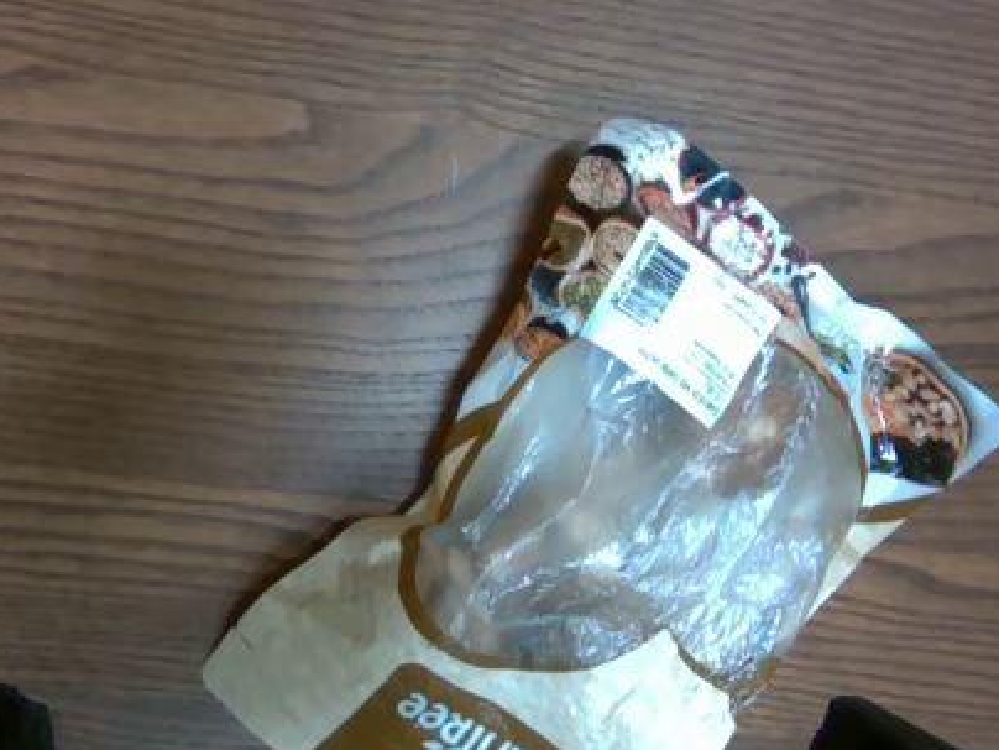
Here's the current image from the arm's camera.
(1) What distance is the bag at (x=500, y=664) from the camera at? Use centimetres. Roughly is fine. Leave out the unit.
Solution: 22
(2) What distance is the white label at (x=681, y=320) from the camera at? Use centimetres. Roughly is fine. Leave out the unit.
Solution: 22
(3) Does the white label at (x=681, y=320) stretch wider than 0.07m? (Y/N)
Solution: N.
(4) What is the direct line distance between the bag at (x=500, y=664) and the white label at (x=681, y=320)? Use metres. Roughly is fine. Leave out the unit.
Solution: 0.11
